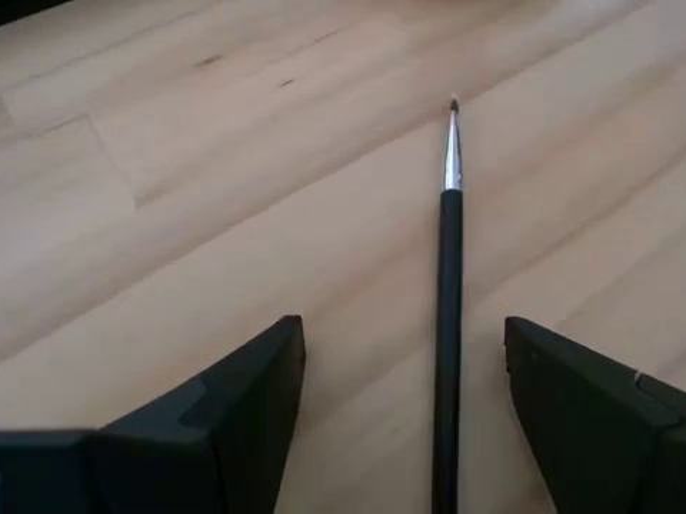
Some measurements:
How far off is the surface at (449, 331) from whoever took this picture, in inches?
I'd estimate 3.7 inches.
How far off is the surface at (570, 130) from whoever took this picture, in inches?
I'd estimate 4.6 inches.
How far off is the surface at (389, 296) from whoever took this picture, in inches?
I'd estimate 3.9 inches.
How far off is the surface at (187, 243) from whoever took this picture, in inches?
I'd estimate 4.3 inches.
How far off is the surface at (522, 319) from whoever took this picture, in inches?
I'd estimate 3.7 inches.
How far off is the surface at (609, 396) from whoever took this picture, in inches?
I'd estimate 2.6 inches.
